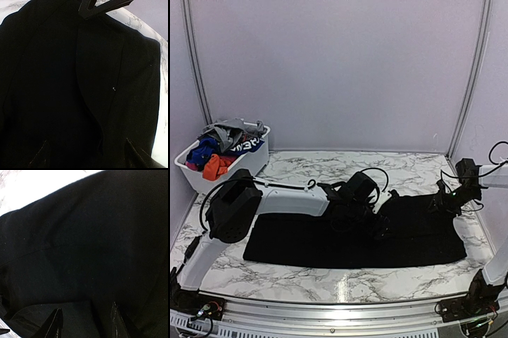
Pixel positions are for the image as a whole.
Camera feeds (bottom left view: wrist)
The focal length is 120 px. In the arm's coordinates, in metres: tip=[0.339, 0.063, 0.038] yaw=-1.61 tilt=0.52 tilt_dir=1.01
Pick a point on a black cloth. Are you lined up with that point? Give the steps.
Black cloth: pixel (96, 240)
Going straight down, the gripper lands at: (93, 302)
Error right in the image ≈ 0.003 m
Error up in the image ≈ 0.060 m
Image right, in the arm's axes = (cos(yaw), sin(yaw)) = (cos(-1.61), sin(-1.61)) = (-0.039, -0.999)
Image up, in the arm's axes = (-sin(yaw), cos(yaw)) = (0.999, -0.039)
Move = error right · image right + error up · image up = 0.003 · (-0.039, -0.999) + 0.060 · (0.999, -0.039) = (0.060, -0.005) m
New position = tip + move = (0.339, 0.063) + (0.060, -0.005) = (0.399, 0.058) m
Distance to move = √(0.060² + (-0.005)²) = 0.060 m
Lined up (within 0.02 m)? 0.060 ≥ 0.02, so no
